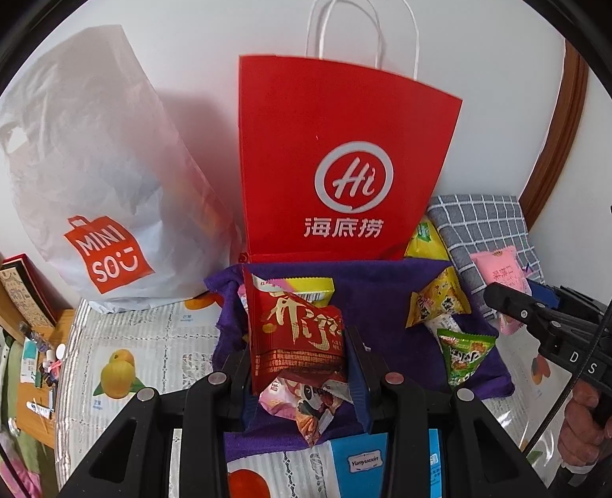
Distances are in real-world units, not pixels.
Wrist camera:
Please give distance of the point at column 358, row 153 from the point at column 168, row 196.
17.7 cm
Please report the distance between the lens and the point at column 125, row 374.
19.6 cm
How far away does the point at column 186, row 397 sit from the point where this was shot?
6.0 cm
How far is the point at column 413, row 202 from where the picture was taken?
27.3 cm
